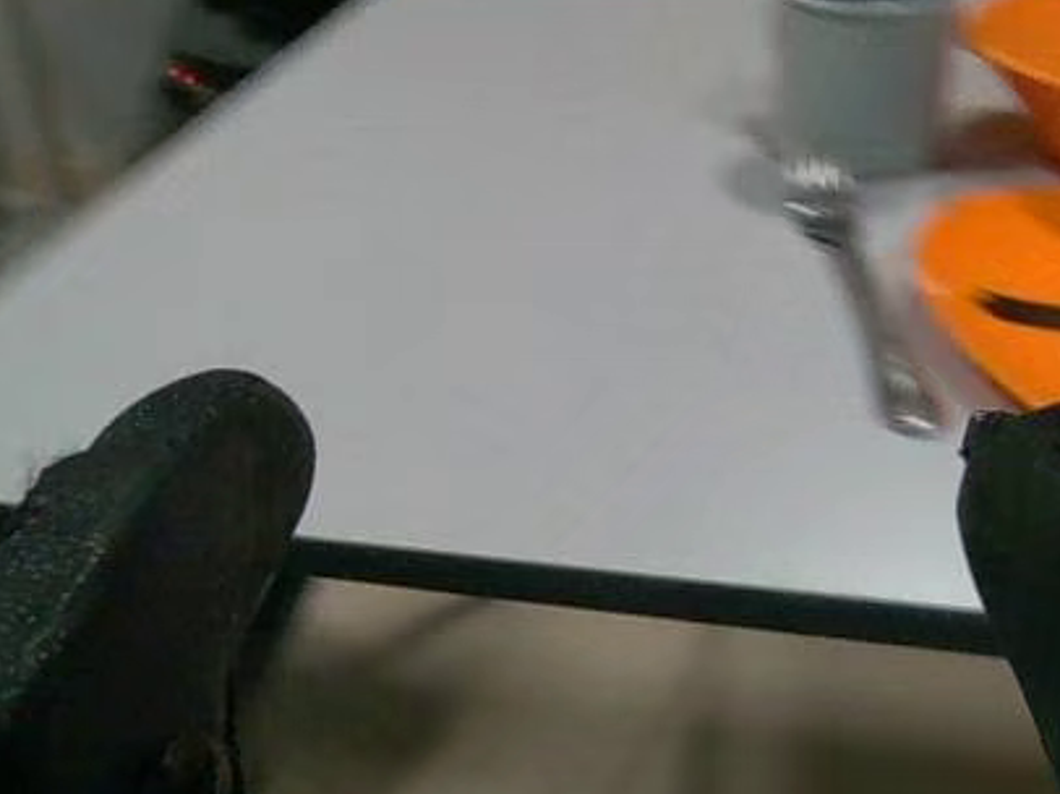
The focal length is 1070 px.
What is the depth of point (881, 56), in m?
0.471
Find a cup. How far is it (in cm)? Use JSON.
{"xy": [865, 30], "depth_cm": 46.4}
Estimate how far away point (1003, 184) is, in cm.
47.9
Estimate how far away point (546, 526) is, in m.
0.323
